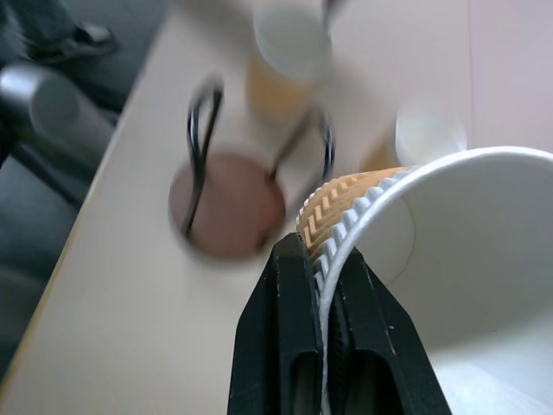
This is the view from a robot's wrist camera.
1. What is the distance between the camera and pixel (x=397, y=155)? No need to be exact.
Approx. 30 centimeters.
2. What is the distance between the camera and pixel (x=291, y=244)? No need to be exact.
Approx. 8 centimeters.
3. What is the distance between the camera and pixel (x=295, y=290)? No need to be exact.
Approx. 6 centimeters.
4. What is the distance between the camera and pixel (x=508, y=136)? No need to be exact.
Approx. 48 centimeters.
